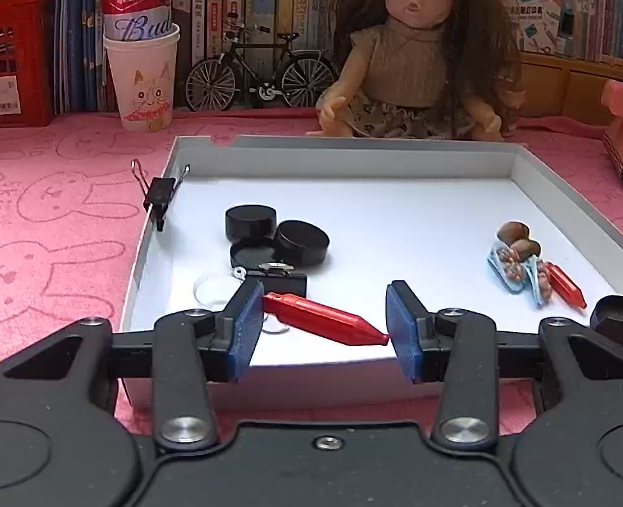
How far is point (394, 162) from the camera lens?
1.271 ft

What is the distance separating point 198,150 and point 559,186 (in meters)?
0.291

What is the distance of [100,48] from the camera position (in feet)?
1.435

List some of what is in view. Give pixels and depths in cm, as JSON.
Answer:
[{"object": "binder clip", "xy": [161, 192], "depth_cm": 27.9}, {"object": "tray", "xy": [575, 208], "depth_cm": 32.4}]

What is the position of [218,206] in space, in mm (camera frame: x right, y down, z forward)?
(-66, -32, 333)

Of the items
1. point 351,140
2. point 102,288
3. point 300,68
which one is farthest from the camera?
point 300,68

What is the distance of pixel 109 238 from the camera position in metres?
0.296

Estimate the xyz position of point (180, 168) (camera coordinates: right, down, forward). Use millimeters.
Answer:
(-103, -64, 361)

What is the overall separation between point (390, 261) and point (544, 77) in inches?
15.74

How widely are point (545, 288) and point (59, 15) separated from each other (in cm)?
51.3

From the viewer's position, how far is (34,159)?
0.381 m

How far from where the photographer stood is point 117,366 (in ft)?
0.296

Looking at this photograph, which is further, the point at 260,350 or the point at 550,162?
the point at 550,162

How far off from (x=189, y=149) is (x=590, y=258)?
0.315 m

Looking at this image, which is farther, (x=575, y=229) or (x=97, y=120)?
(x=97, y=120)

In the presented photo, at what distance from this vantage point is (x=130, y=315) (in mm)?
208

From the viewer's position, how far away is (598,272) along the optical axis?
0.970 ft

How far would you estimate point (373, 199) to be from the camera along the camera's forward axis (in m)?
0.360
